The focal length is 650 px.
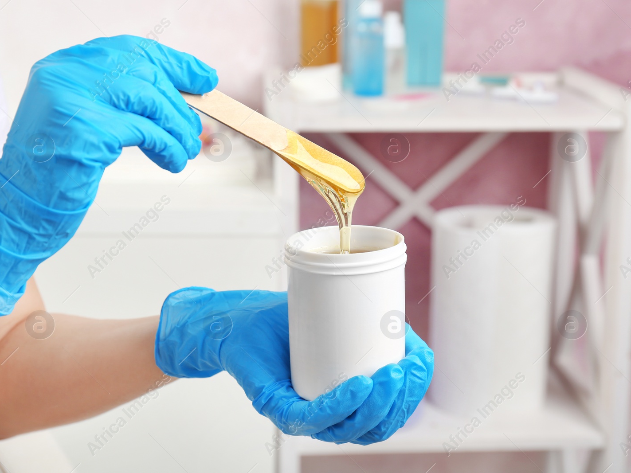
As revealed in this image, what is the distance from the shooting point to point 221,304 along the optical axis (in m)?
0.76

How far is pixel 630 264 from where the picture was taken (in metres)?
1.20

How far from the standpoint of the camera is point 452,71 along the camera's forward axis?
4.94 feet

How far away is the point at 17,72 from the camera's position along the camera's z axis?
54.9 inches

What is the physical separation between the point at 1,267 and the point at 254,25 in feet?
3.26

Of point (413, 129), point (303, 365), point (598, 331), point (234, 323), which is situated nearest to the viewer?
point (303, 365)

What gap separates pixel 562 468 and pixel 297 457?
2.26ft

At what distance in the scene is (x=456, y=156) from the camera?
1.53 m

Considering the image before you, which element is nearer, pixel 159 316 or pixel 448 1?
pixel 159 316

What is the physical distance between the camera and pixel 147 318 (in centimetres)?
83

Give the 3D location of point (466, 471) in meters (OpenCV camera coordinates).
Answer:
(0.39, 0.61, 1.70)

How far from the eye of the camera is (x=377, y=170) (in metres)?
1.53

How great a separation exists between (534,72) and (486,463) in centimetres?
99

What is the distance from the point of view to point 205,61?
1424mm

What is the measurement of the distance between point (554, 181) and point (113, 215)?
102 centimetres

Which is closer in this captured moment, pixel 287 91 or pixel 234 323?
pixel 234 323

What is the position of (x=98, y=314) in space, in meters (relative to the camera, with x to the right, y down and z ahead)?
(-0.39, 0.14, 1.18)

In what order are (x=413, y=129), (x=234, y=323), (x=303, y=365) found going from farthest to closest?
(x=413, y=129) → (x=234, y=323) → (x=303, y=365)

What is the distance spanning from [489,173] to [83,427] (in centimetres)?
105

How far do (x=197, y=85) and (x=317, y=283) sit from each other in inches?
9.1

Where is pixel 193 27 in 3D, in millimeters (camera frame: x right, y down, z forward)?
(-267, -457, 1418)

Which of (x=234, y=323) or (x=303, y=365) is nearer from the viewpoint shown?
(x=303, y=365)

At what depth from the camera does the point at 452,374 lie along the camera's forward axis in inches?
52.8
